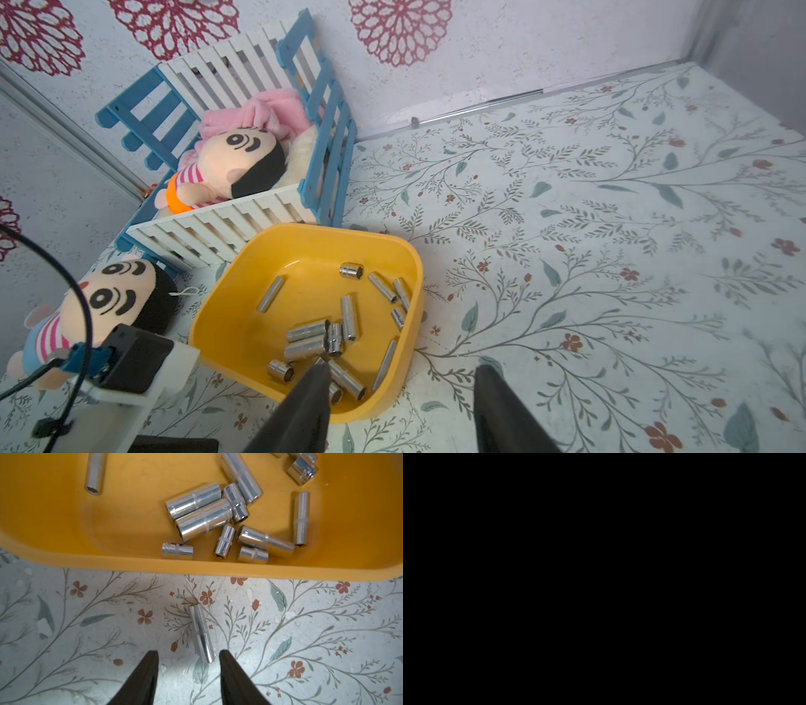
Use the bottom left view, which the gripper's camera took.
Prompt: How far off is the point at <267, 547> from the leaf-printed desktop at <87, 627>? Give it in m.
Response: approx. 0.171 meters

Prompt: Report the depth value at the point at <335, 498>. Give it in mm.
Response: approx. 126 millimeters

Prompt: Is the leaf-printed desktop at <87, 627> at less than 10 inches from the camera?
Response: yes

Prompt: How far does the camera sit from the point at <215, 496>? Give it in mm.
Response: approx. 125 millimeters

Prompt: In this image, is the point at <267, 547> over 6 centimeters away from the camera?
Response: yes

